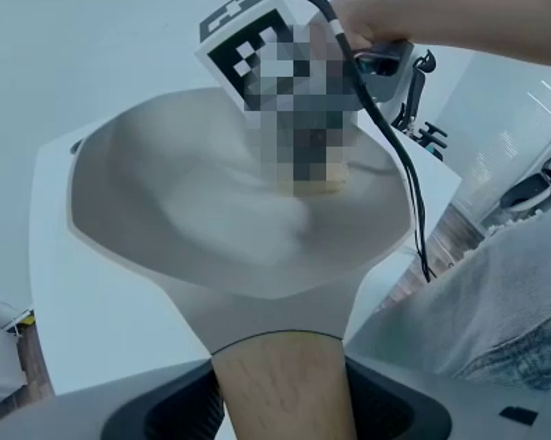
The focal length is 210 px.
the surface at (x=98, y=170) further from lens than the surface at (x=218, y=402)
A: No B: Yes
B
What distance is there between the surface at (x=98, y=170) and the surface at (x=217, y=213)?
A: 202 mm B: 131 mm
B
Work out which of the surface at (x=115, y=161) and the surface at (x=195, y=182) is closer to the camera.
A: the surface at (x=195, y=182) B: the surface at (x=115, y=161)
B
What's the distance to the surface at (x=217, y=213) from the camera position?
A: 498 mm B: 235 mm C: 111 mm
B
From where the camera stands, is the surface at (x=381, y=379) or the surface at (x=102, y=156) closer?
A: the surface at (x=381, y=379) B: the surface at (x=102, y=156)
A
